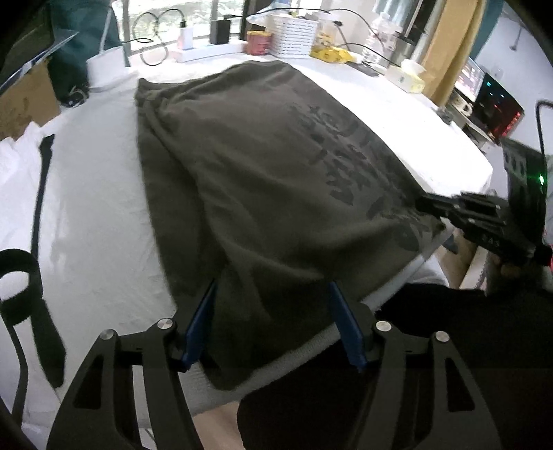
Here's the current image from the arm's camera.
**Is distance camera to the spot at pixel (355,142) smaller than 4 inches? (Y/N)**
N

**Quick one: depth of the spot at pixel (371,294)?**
5.6 inches

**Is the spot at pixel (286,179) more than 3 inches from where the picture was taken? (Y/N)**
Y

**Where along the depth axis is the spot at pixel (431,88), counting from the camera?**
21.5 inches

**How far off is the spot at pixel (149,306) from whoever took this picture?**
4.5 inches

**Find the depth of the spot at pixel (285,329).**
4.5 inches

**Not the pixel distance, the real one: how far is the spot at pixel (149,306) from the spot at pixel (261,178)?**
4.7 inches

